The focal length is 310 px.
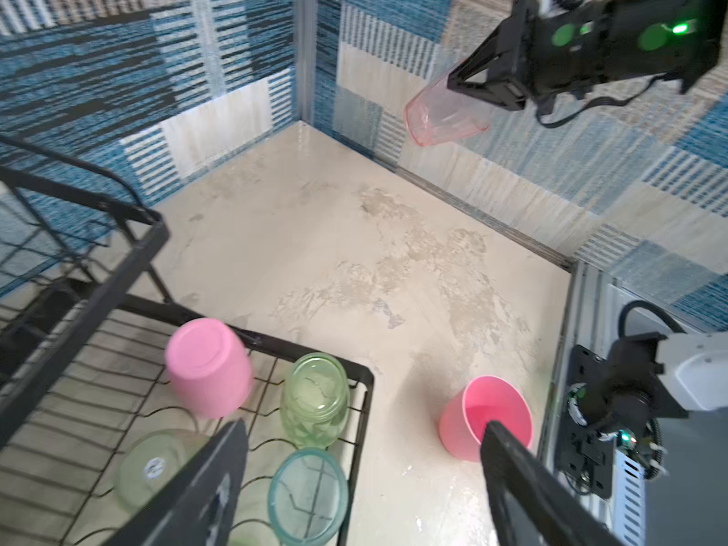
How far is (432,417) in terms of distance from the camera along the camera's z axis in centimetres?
42.3

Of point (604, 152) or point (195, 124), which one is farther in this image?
point (195, 124)

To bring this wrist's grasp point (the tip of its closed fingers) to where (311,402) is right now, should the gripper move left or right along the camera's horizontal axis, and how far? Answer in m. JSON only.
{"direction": "left", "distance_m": 0.050}

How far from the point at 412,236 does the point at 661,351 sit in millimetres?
384

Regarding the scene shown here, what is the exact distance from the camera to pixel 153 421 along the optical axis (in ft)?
1.156

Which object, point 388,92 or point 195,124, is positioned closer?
point 195,124

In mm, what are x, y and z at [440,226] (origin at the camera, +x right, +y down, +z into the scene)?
(158, -91, 636)

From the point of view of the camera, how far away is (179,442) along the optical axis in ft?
0.855

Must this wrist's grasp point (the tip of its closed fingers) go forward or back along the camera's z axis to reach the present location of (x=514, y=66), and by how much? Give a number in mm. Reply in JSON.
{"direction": "forward", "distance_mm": 161}

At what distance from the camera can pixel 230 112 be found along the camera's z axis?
61.7 centimetres

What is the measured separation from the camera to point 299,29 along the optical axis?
64.4cm

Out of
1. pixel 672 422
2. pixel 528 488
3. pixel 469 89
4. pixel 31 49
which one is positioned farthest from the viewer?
pixel 672 422

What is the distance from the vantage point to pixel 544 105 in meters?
0.306

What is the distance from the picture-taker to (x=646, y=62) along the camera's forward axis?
0.219m

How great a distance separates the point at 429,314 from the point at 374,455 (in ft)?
0.714

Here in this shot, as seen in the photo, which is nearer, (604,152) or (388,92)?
(604,152)

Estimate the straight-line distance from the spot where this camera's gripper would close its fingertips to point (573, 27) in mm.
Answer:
320

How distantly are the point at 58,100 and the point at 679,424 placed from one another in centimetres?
98.3

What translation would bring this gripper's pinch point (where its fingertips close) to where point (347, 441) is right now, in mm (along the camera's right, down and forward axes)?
(-19, 140, 275)

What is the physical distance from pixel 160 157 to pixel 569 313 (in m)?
0.787

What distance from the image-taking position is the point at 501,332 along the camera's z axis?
0.519 metres

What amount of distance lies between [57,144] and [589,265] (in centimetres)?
93.6

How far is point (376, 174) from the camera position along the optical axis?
69.4 cm

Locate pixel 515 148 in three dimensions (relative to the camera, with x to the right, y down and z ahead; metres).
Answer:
(0.290, -0.225, 0.580)

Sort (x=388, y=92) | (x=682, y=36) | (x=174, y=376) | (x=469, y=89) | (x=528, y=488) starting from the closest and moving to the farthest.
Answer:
(x=528, y=488)
(x=682, y=36)
(x=174, y=376)
(x=469, y=89)
(x=388, y=92)

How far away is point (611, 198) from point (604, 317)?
204mm

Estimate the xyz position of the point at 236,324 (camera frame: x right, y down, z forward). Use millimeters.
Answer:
(-186, 69, 448)
